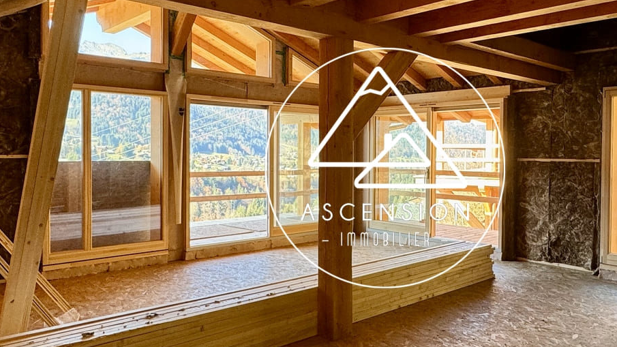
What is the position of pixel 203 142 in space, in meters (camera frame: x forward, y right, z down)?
(7.11, -1.35, -0.43)

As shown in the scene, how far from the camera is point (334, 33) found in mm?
3673

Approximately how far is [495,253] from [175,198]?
4.45 meters

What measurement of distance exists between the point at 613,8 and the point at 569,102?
7.68 feet

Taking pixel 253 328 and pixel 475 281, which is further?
pixel 475 281

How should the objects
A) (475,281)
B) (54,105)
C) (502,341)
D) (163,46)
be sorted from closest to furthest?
(54,105)
(502,341)
(475,281)
(163,46)

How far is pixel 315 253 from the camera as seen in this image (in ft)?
24.8

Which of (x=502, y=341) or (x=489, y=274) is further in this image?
(x=489, y=274)

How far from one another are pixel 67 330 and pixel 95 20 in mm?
4328

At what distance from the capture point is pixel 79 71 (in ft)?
20.4

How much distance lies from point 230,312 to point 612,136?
4.71m

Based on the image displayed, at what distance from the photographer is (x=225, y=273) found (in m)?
6.19

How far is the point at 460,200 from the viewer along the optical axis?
26.0 feet

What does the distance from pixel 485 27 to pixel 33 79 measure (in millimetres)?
4924

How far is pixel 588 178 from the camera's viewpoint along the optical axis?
5610 mm

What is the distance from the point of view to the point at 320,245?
154 inches

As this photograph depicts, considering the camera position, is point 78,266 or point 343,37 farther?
point 78,266

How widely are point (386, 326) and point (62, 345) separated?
233 cm

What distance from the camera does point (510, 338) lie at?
3.76m

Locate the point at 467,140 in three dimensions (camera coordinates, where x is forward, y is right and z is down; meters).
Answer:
(9.84, 3.33, -0.68)

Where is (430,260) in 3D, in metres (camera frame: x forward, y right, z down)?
(4.98, 1.28, 0.89)

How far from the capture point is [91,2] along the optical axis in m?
6.68

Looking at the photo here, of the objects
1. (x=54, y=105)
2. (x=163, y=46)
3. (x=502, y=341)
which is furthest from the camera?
(x=163, y=46)
